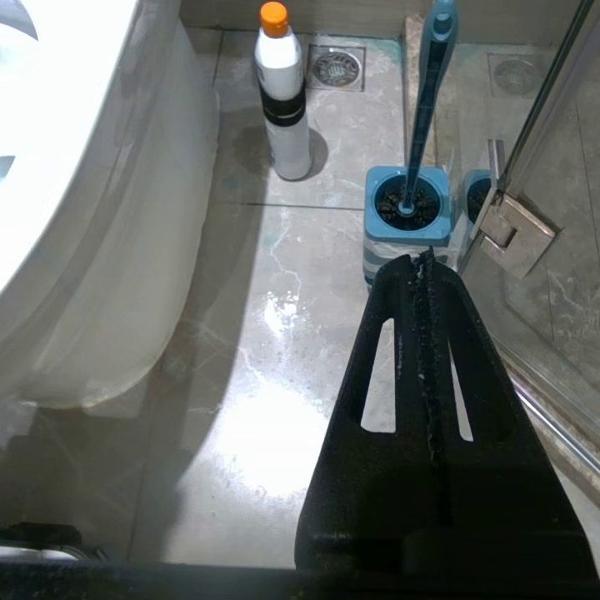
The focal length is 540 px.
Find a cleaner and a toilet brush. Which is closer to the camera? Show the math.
Cleaner: pixel (281, 92), depth ≈ 68.0 cm
Toilet brush: pixel (426, 109), depth ≈ 48.3 cm
Comparison: 48.3 < 68.0
Answer: toilet brush
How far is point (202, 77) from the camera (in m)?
0.821
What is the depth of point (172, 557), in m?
0.623
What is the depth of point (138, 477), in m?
0.660
